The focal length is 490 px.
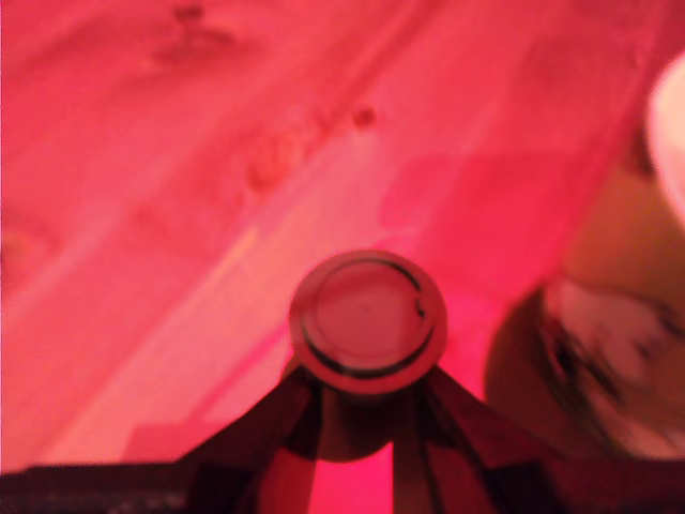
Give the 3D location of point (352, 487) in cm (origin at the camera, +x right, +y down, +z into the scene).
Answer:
(0.3, 6.1, 12.8)

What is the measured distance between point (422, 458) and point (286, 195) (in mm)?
102

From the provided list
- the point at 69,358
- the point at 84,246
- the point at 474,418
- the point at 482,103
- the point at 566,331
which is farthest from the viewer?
the point at 482,103

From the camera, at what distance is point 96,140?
0.629 ft

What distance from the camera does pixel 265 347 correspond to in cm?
14.8

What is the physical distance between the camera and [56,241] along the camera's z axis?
16.7 centimetres

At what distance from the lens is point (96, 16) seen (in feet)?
0.77

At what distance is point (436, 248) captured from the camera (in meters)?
0.17

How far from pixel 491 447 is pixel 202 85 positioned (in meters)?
0.19

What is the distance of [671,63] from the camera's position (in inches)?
8.61

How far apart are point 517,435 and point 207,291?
10.5 centimetres

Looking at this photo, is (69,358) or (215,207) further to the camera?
(215,207)

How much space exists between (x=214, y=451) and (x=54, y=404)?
3.16 inches

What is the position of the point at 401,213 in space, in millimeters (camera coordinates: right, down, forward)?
(22, -16, 175)

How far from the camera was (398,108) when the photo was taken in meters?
0.20

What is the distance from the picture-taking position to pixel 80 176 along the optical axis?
0.18 meters

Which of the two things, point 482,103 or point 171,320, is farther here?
point 482,103

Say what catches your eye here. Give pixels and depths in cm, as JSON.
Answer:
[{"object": "coffee capsule", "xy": [366, 322], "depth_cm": 9.8}, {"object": "wooden table", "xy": [162, 214], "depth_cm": 17.3}]
